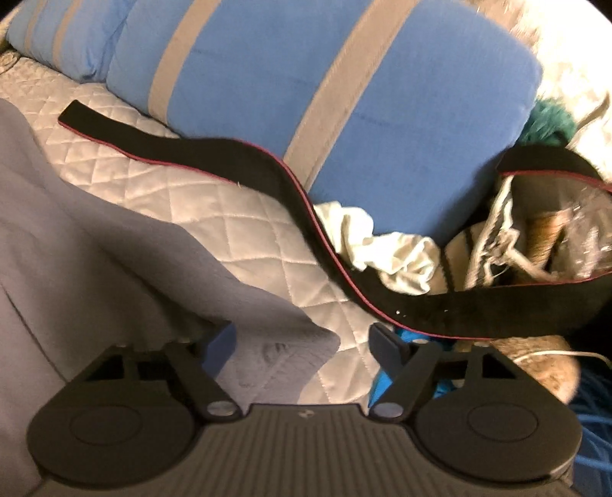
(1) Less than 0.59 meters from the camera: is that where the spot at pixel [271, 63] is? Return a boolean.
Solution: true
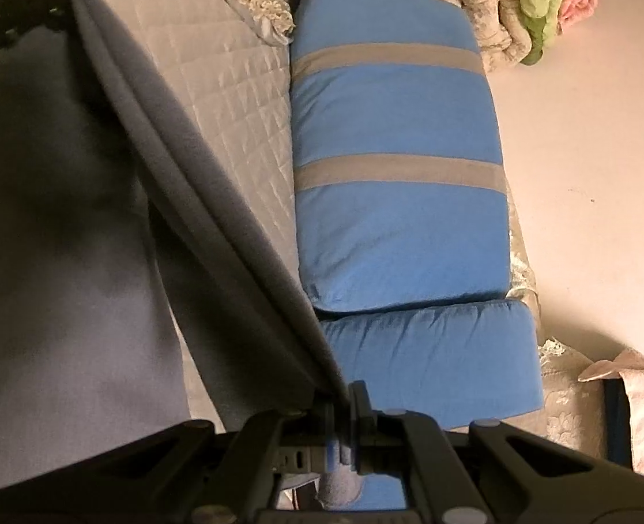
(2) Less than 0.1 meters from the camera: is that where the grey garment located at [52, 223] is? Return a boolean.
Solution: false
